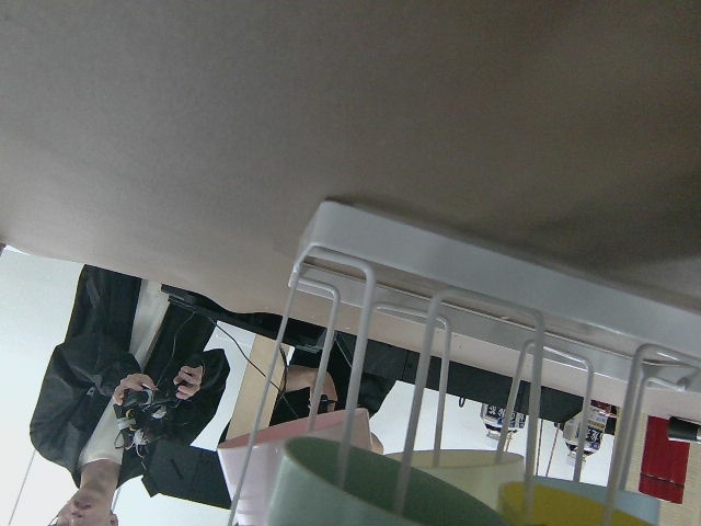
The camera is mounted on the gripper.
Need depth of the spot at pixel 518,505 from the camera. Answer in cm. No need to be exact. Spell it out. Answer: Eighteen centimetres
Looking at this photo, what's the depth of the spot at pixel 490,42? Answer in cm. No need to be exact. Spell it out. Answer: Seven centimetres
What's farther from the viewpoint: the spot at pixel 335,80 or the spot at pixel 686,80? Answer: The spot at pixel 335,80
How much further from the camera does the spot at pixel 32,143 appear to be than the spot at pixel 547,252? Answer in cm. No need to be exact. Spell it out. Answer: Three centimetres
